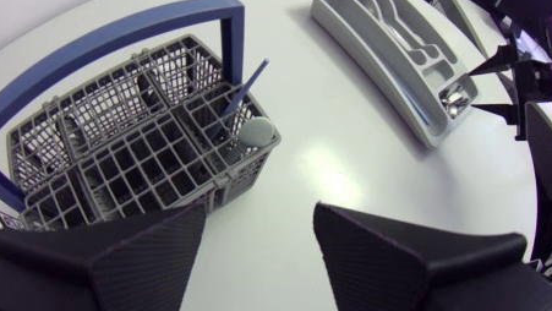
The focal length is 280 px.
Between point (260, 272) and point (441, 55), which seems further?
point (441, 55)

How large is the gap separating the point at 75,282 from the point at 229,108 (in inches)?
7.59

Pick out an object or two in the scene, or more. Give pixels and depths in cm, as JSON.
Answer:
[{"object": "basket", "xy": [111, 153], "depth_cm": 18.5}]

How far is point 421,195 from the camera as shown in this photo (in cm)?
38.0

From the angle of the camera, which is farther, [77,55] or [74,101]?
[74,101]

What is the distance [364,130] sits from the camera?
0.403 meters

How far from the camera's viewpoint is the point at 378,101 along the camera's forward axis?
43.7 cm

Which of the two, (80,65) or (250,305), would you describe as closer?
(80,65)

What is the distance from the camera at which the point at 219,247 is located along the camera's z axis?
29.1cm

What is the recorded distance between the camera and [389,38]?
44.4 cm

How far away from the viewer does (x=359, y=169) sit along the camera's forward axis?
372mm

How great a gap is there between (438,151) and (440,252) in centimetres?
45.5

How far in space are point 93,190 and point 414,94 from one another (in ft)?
1.631

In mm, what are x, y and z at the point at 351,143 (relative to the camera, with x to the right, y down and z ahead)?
(109, -16, 387)

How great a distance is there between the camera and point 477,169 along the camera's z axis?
0.436 meters

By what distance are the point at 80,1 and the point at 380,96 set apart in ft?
2.016

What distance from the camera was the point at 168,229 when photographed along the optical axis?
7.1cm

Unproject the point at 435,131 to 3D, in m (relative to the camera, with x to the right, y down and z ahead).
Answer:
(0.284, -0.038, 0.435)
